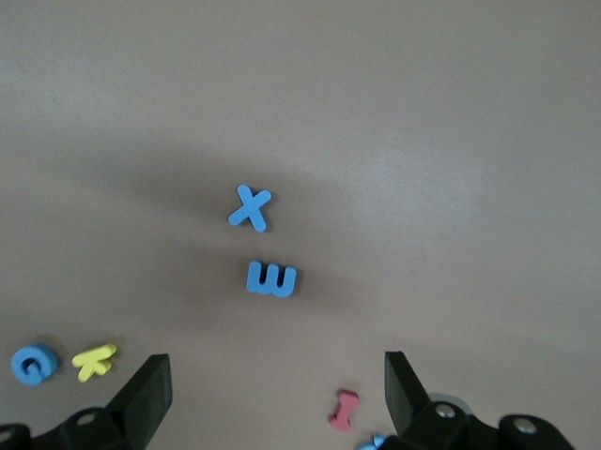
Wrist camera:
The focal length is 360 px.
Prompt: Which direction, left or right, do you sweep the yellow letter @ 95,361 to get it closer to the gripper, as the camera sees it?
Response: Right

Prompt: To stop the yellow letter @ 95,361 from being pushed sideways into the red letter @ 345,409, which side of the yellow letter @ 95,361 should a stopper go on, left or right, as the camera sees it?
Response: Right

